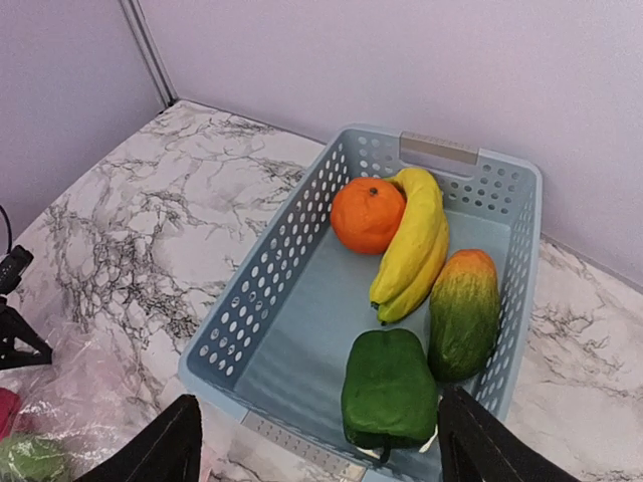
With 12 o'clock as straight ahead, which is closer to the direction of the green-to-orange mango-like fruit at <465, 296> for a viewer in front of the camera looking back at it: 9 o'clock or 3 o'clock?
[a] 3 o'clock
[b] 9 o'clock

b

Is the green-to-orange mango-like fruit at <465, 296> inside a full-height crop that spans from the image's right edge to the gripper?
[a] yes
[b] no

a

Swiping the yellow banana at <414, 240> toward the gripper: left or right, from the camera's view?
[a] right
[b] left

b

